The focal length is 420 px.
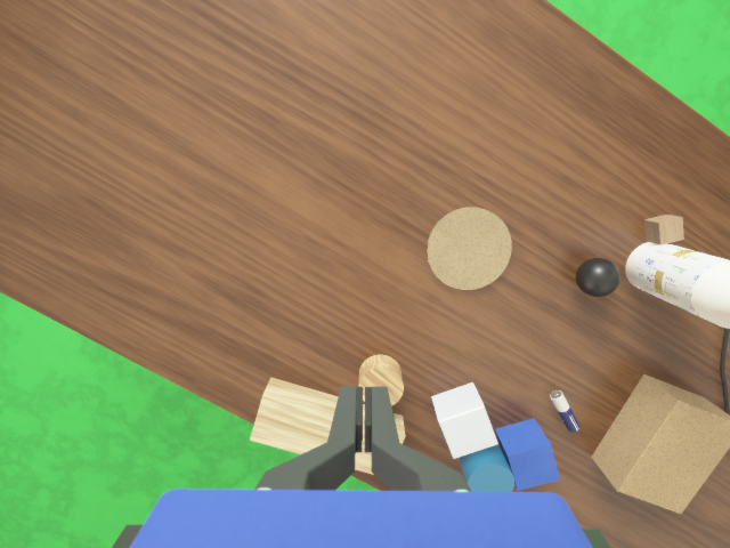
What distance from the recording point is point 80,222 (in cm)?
43.5

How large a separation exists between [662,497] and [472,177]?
1.313 feet

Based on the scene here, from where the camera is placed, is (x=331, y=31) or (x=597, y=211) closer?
(x=331, y=31)

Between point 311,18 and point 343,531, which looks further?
point 311,18

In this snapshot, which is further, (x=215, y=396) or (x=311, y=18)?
(x=215, y=396)

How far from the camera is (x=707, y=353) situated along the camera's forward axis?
1.532 feet

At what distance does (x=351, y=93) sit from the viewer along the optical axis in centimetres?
40.1

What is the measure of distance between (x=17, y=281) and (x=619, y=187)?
0.64 meters

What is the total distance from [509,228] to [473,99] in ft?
0.43

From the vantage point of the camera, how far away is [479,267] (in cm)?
44.0

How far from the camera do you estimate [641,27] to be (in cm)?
117.8

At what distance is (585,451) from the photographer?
501mm

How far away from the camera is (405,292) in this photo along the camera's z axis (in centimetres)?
45.2

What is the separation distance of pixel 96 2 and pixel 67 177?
6.52 inches

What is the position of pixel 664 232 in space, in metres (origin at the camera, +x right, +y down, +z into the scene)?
(0.294, -0.041, 0.410)

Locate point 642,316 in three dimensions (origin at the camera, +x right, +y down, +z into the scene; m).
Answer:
(0.304, 0.047, 0.457)

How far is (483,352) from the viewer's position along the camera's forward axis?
46.9cm

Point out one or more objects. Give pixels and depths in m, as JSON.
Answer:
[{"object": "bottle", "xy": [683, 279], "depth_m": 0.362}, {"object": "block", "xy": [463, 420], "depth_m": 0.435}, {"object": "ball", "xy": [598, 277], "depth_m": 0.407}, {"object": "cylinder", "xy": [382, 376], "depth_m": 0.443}, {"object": "coaster", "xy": [469, 248], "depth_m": 0.435}]
